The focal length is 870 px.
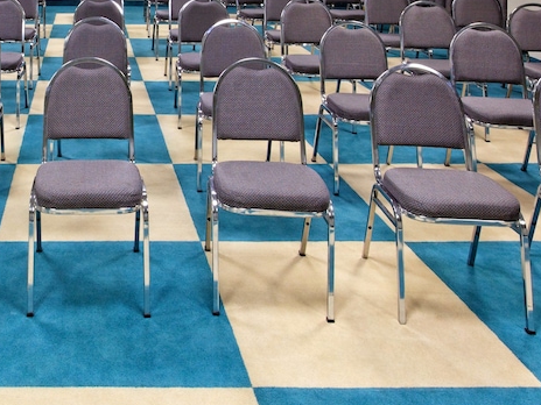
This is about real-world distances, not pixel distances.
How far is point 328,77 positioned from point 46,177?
290 centimetres

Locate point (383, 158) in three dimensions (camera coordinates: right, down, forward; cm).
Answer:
(84, -33, 671)

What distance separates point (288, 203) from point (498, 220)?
2.89ft

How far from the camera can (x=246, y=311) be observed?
3.92 m

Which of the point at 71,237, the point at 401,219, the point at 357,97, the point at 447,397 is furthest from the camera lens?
the point at 357,97

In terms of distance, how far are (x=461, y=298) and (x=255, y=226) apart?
4.32ft

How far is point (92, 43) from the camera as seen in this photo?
19.9 feet

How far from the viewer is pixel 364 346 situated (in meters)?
3.66

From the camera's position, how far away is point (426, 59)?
7.57m

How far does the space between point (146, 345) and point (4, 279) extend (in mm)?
971

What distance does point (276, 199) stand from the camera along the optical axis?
12.5 feet

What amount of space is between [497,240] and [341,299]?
1.30m

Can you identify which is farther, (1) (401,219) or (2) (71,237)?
(2) (71,237)

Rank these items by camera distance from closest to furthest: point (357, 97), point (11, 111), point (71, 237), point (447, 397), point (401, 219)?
point (447, 397), point (401, 219), point (71, 237), point (357, 97), point (11, 111)

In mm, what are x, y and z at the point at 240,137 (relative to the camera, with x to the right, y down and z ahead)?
(-156, -337, 4517)

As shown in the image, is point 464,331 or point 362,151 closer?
point 464,331

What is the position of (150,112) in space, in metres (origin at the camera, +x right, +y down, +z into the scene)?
(-1.08, -0.82, 7.80)

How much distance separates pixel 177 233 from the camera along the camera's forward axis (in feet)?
15.9

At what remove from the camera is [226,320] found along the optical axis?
3.81m

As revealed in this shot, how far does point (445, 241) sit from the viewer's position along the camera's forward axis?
196 inches

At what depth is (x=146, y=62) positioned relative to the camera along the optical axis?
10375mm

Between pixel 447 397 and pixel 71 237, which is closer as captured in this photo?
pixel 447 397

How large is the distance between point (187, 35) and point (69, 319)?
4.42 meters
